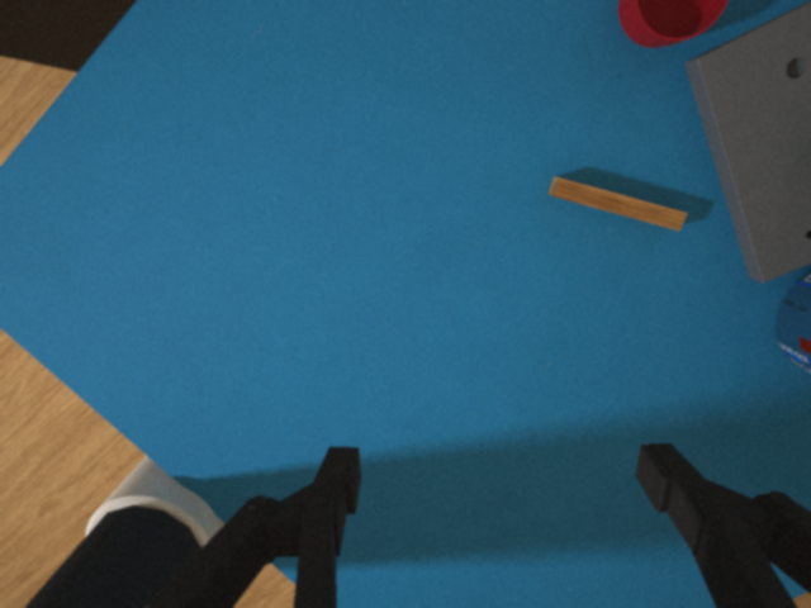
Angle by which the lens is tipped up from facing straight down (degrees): 18°
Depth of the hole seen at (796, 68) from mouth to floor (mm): 5 mm
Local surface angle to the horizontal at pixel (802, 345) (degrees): 90°
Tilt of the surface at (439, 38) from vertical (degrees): 90°
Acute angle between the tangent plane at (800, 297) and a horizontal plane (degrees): 90°
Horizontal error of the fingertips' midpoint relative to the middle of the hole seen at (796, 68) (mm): 203 mm
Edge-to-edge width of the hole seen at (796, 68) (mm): 9 mm
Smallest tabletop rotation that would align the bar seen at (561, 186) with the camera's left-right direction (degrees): 15°
